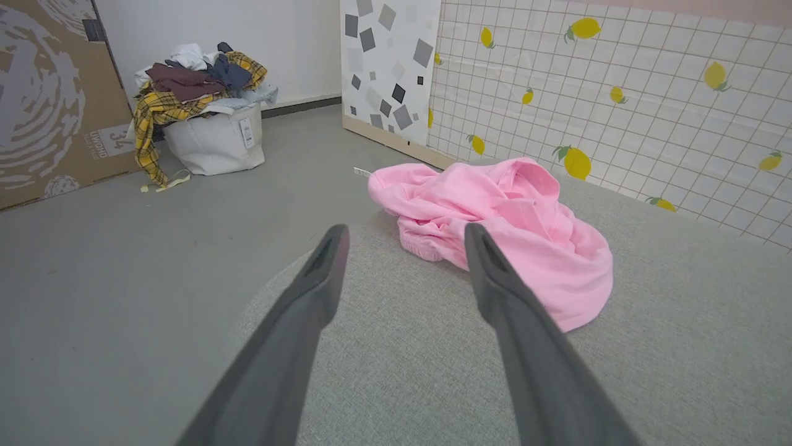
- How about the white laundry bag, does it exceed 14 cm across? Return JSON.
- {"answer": true}
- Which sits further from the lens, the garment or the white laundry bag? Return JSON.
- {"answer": "white laundry bag"}
